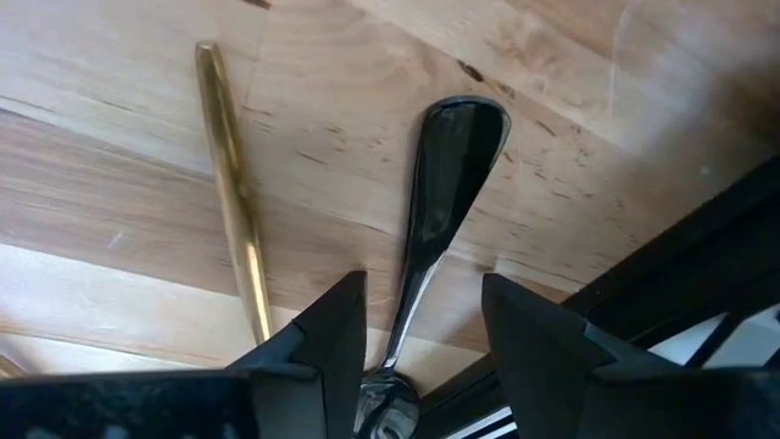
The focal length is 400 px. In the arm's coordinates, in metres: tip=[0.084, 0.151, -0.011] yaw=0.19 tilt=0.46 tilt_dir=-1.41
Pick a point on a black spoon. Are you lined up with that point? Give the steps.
Black spoon: at (445, 209)
Where the gripper would land: (435, 279)
Offset right in the picture ≈ 0.000 m
Offset up in the picture ≈ 0.028 m
Picture right, in the arm's axes = (cos(yaw), sin(yaw)) = (cos(0.19), sin(0.19)) = (0.982, 0.189)
Picture up, in the arm's axes = (-sin(yaw), cos(yaw)) = (-0.189, 0.982)
Move = offset right × picture right + offset up × picture up = 0.000 × (0.982, 0.189) + 0.028 × (-0.189, 0.982) = (-0.005, 0.027) m
Goal = tip + move = (0.084, 0.151) + (-0.005, 0.027) = (0.079, 0.178) m
Length of the move = √((-0.005)² + 0.027²) = 0.027 m
Lined up (within 0.02 m)? 0.027 ≥ 0.02, so no
